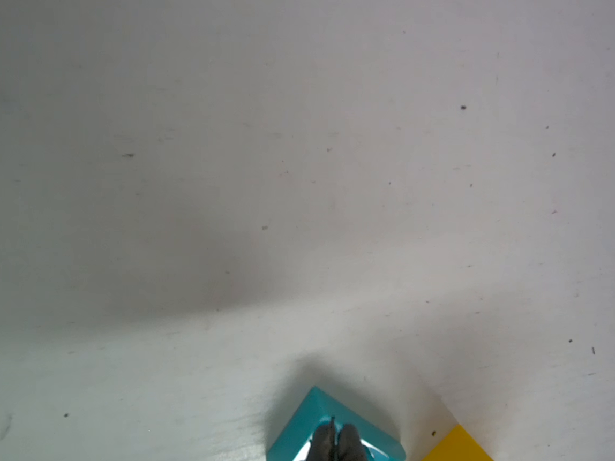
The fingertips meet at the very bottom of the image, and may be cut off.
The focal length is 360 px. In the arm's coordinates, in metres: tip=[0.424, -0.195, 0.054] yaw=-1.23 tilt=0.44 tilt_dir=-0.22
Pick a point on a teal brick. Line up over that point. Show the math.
Teal brick: pixel (292, 445)
Going straight down, the gripper lands at: (310, 366)
Offset right in the picture ≈ -0.008 m
Offset up in the picture ≈ -0.024 m
Picture right, in the arm's axes = (cos(yaw), sin(yaw)) = (cos(-1.23), sin(-1.23)) = (0.334, -0.942)
Picture up, in the arm's axes = (-sin(yaw), cos(yaw)) = (0.942, 0.334)
Move = offset right × picture right + offset up × picture up = -0.008 × (0.334, -0.942) + (-0.024) × (0.942, 0.334) = (-0.025, 0.000) m
Target = tip + move = (0.424, -0.195) + (-0.025, 0.000) = (0.399, -0.195) m
Distance to move = √((-0.025)² + 0.000²) = 0.025 m
Lined up to begin with (within 0.02 m)? 0.025 ≥ 0.02, so no
